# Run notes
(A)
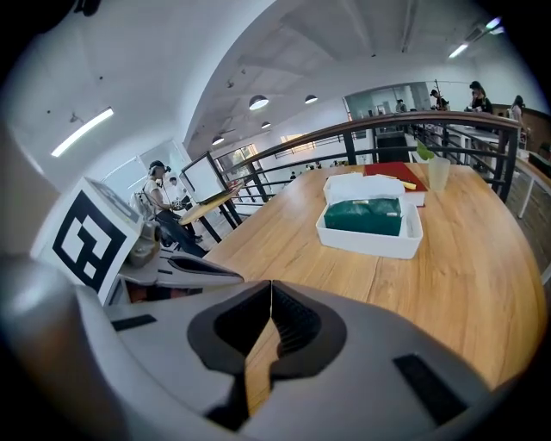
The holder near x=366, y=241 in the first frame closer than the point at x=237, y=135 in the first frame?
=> Yes
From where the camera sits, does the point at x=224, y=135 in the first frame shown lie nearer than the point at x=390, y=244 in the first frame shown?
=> No
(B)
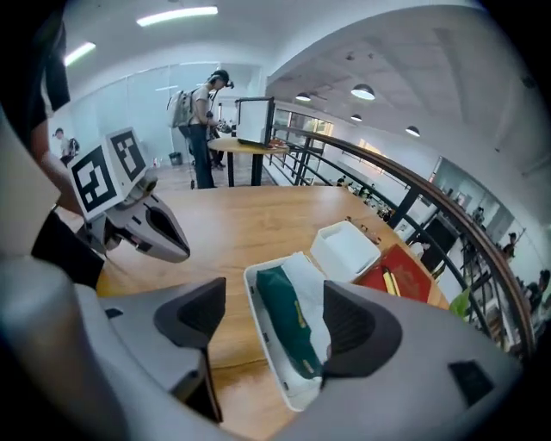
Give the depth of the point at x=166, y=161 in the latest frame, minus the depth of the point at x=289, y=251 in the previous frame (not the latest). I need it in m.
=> 2.024m
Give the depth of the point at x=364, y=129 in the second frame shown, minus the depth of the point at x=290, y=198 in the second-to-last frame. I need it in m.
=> 3.640m
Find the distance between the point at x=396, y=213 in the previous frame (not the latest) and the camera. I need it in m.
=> 0.186m
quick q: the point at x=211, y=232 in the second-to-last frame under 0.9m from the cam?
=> No
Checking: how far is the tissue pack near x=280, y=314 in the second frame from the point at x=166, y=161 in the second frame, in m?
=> 3.669m
